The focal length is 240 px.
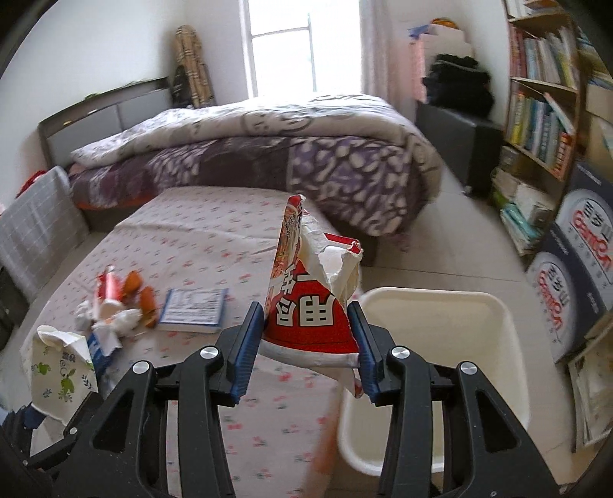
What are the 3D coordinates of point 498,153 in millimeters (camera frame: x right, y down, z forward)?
(876, -446, 741)

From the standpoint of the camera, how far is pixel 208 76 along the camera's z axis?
6.620 ft

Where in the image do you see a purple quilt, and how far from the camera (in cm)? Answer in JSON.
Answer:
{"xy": [290, 153], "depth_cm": 50.4}

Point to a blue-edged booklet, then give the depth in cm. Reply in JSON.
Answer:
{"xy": [193, 310], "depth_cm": 25.4}

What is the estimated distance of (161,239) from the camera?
1.293 feet

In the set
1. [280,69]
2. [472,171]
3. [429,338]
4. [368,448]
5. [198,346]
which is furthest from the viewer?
[280,69]

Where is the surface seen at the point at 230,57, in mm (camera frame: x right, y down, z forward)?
(-842, -2153, 1863)

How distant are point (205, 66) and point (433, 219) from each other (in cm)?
283.8

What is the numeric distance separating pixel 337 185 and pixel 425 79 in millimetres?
1516

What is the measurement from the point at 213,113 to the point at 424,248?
0.85 m

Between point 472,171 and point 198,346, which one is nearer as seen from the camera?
point 198,346

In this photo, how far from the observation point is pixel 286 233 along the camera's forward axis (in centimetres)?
11.5

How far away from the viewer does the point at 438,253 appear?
689 millimetres

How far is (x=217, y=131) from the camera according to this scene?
0.60 m

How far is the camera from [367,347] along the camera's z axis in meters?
0.08

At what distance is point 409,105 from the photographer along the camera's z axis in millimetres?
1851

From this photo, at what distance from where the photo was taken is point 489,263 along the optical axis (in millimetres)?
628

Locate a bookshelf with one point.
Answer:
[543, 114]

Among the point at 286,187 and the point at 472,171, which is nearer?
the point at 286,187

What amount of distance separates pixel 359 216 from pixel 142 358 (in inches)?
18.28

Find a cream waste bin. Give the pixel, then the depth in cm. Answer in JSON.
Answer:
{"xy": [447, 329], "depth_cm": 29.6}
